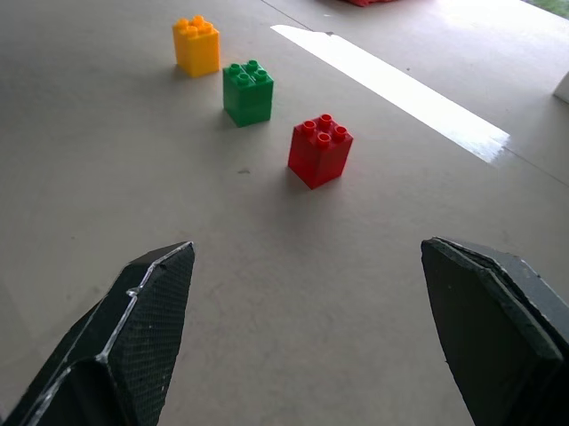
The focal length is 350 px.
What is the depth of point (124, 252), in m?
0.20
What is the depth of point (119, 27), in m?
0.36
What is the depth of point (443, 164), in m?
0.28
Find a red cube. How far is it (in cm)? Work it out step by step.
Location: (321, 144)
Opposite edges: (296, 172), (342, 127)
Apparent size = √((342 - 296)² + (172 - 127)²) = 64 px
Actual size ≈ 4.6 cm
Depth = focal length · actual size / apparent size = 350 · 4.6 / 64 = 25.2 cm
